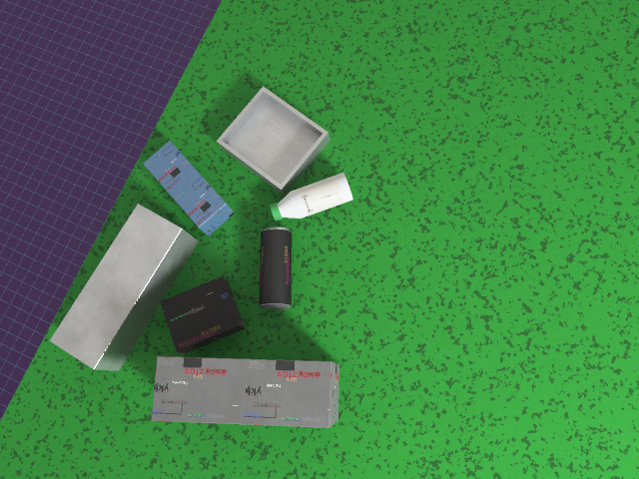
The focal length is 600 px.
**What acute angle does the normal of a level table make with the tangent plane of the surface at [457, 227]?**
90 deg

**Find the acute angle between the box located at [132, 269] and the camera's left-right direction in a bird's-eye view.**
60 deg

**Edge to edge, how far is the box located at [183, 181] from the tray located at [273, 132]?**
6 cm

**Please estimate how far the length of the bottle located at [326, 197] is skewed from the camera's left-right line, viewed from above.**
19 deg

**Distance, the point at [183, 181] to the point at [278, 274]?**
23 cm

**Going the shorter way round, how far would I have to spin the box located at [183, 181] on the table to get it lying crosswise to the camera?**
48 deg

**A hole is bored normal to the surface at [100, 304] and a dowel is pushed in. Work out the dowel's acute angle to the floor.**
90 deg

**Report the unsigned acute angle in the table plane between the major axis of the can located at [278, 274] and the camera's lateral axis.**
90 deg

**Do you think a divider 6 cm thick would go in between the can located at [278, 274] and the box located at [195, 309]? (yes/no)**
no

